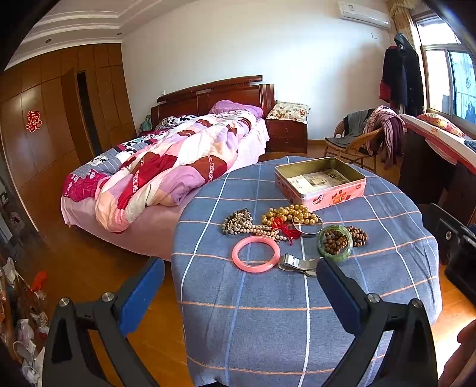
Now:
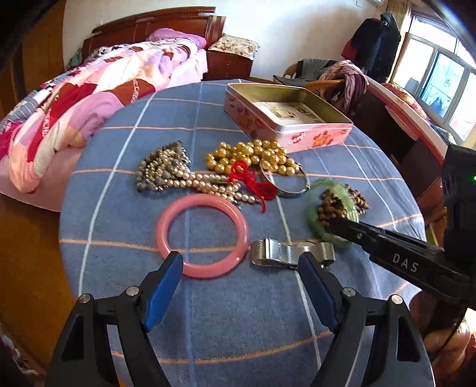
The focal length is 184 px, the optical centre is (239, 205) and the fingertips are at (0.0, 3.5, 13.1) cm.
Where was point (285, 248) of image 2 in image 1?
[298, 260]
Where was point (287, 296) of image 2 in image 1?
[296, 285]
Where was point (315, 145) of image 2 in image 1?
[335, 202]
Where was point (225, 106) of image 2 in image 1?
[275, 182]
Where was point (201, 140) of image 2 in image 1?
[260, 207]
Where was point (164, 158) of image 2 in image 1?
[238, 217]
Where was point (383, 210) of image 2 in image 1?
[387, 239]
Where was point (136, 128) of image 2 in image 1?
[219, 199]
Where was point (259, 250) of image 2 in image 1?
[282, 260]
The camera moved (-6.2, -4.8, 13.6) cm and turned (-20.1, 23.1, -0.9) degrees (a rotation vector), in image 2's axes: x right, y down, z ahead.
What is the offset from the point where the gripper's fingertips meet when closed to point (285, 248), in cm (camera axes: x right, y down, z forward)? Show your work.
Same point in image 1: (298, 260)
Lens distortion: small
Corrected for the turn = (298, 260) rotated by (20.1, -23.1, 0.9) degrees = (220, 192)
Disparity in x = 220 - 285 = -65 px
Pixels from centre = 220 - 239 = -19 px
Depth = (focal length × move right - pixels from centre × move ahead) / disparity = (184 × (-6.2) - (-19) × 13.6) / (-65) = (-1140.8 - (-258.4)) / (-65) = -882.4 / (-65) = 13.6 cm
Right of the camera ≈ 3.5 cm
Down from the camera ≈ 3.3 cm
From the fingertips = (right, down, depth) - fingertips = (3.5, 3.3, 13.6) - (0.0, 3.5, 13.1) = (3.5, -0.2, 0.5) cm
Is that point where the fingertips would close? maybe
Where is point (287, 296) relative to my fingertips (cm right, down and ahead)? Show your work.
Same point in image 1: (296, 285)
Lens distortion: large, but it has little effect on this depth
Corrected for the turn = (296, 285) rotated by (20.1, -23.1, 0.9) degrees = (217, 214)
Disparity in y = 214 - 296 = -82 px
Pixels from centre = 214 - 205 = 9 px
Depth = (focal length × move down - pixels from centre × move ahead) / disparity = (184 × (-4.8) - 9 × 13.6) / (-82) = (-883.2 - 122.4) / (-82) = -1005.6 / (-82) = 12.3 cm
Right of the camera ≈ 3.5 cm
Down from the camera ≈ 6.9 cm
From the fingertips = (right, down, depth) - fingertips = (3.5, 6.9, 12.3) - (0.0, 3.5, 13.1) = (3.5, 3.4, -0.8) cm
Is that point where the fingertips would close? no
